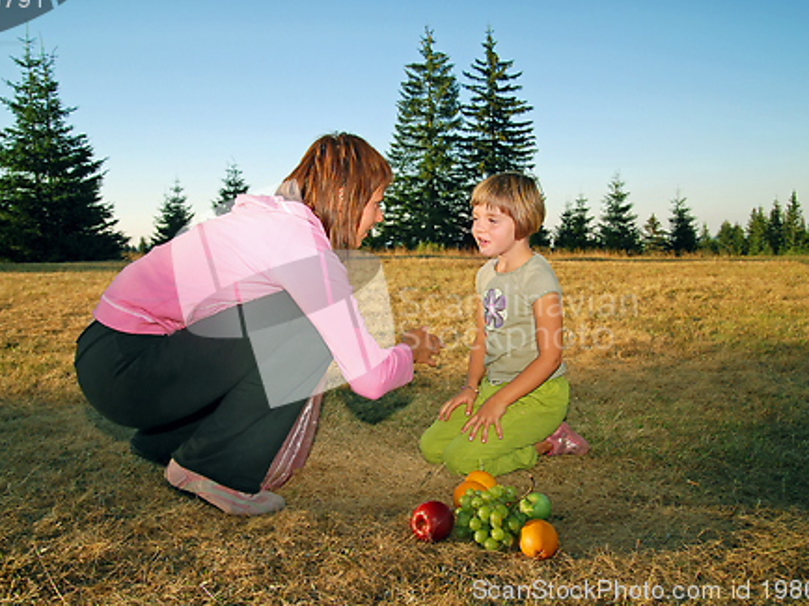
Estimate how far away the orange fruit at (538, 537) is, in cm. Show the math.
Edge pixels: (539, 519), (539, 559)
Actual span ~ 13.5 cm
Span in pixels = 559 - 519 = 40 px
Focal length ~ 580 px
Depth = focal length * actual span / span in pixels = 580 * 13.5 / 40 = 195.8 cm
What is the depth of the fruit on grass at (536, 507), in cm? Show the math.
Edge pixels: (518, 505), (550, 505)
Actual span ~ 11.8 cm
Span in pixels = 550 - 518 = 32 px
Depth = focal length * actual span / span in pixels = 580 * 11.8 / 32 = 213.9 cm
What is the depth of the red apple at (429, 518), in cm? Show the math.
Edge pixels: (410, 521), (453, 521)
Actual span ~ 15.3 cm
Span in pixels = 453 - 410 = 43 px
Depth = focal length * actual span / span in pixels = 580 * 15.3 / 43 = 206.4 cm
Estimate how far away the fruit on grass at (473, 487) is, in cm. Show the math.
Edge pixels: (454, 505), (485, 486)
Actual span ~ 14.7 cm
Span in pixels = sqrt((485 - 454)**2 + (505 - 486)**2) = 36 px
Depth = focal length * actual span / span in pixels = 580 * 14.7 / 36 = 236.8 cm
